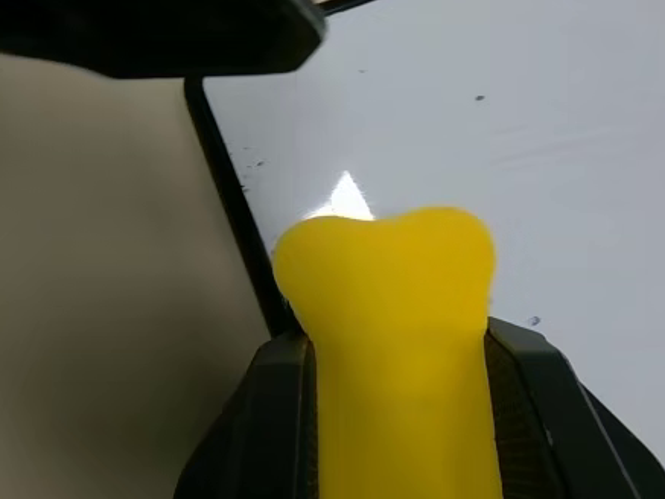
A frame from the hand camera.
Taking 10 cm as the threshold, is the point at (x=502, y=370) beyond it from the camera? no
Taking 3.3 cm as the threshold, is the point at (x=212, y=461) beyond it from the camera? yes
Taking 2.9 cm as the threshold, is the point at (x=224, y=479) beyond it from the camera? yes
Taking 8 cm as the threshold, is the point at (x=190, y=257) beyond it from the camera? yes
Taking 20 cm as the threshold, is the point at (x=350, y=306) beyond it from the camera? no
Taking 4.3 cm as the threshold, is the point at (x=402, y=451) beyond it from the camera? yes
